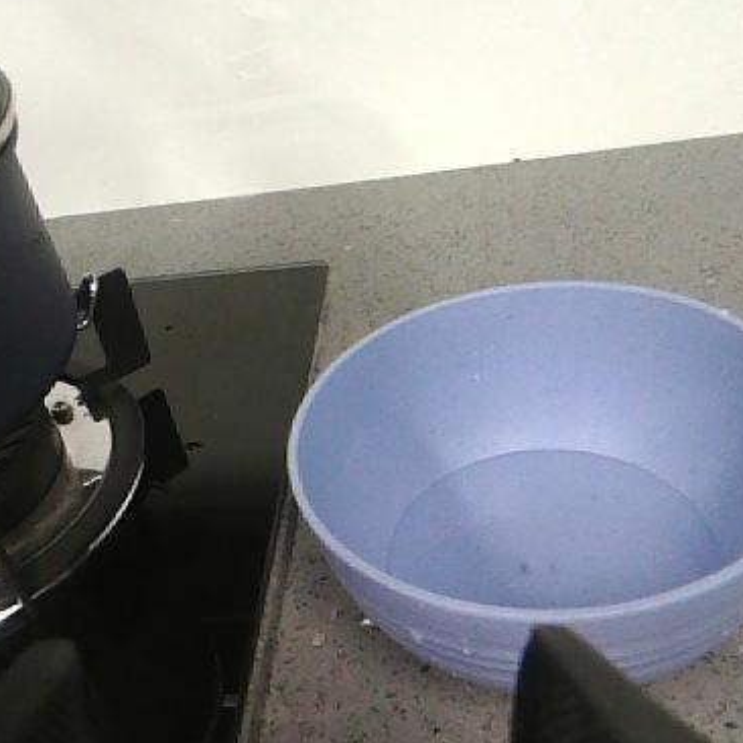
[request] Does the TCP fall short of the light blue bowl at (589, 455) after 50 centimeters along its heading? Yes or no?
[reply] No.
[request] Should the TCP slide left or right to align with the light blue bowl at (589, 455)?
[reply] Should be right.
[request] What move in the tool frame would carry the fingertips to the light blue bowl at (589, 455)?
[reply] Move 10.8 centimeters right, 6.6 centimeters down and 24.1 centimeters forward.
